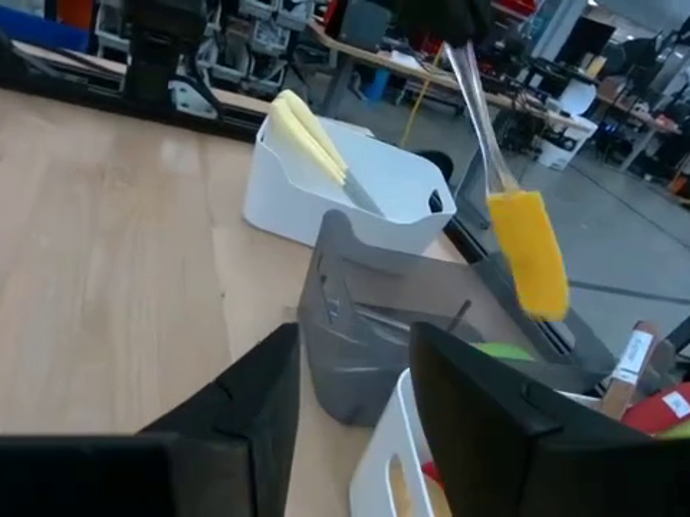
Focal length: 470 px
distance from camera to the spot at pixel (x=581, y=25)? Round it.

464 centimetres

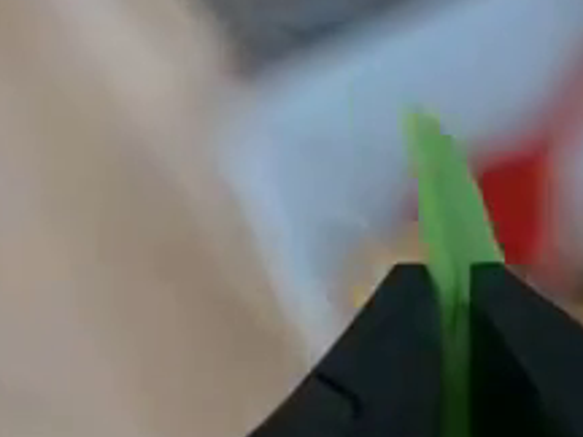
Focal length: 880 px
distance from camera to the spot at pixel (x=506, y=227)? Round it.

26 centimetres

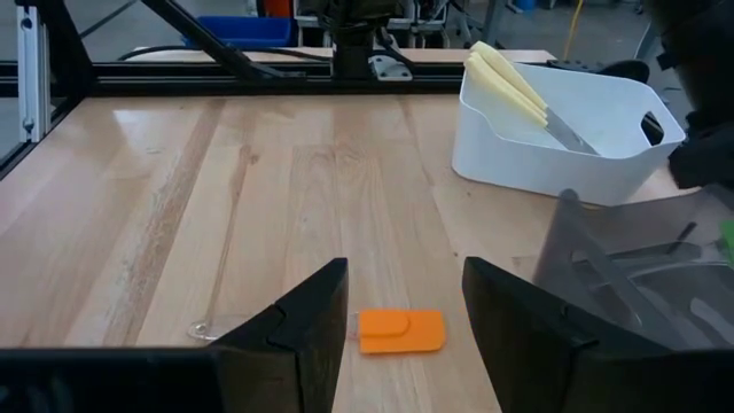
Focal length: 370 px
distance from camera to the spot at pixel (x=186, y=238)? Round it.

31 centimetres

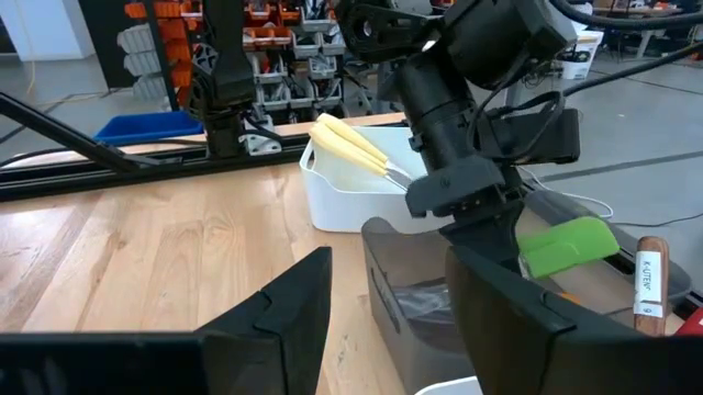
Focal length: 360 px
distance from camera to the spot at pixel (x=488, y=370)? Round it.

8 centimetres

